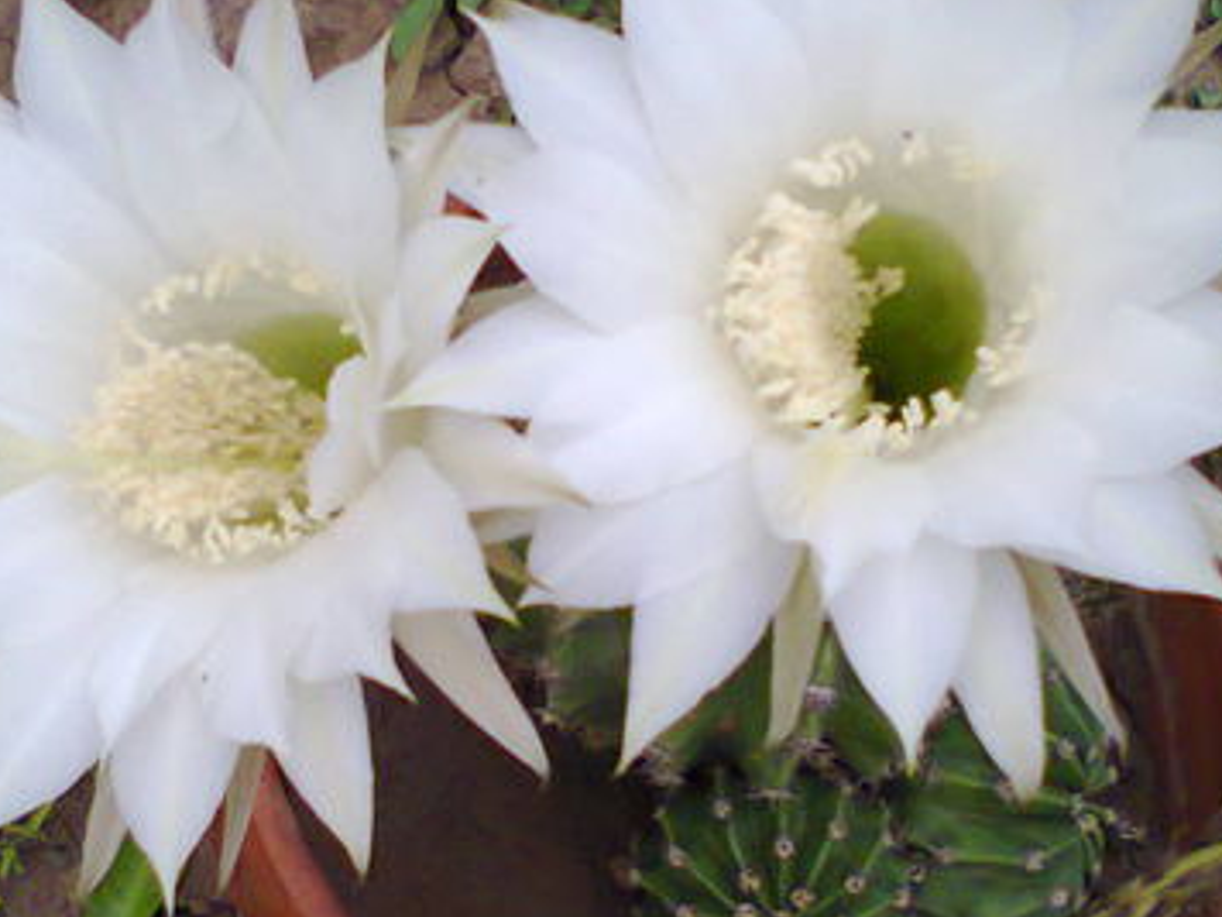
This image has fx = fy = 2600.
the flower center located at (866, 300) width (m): 0.046
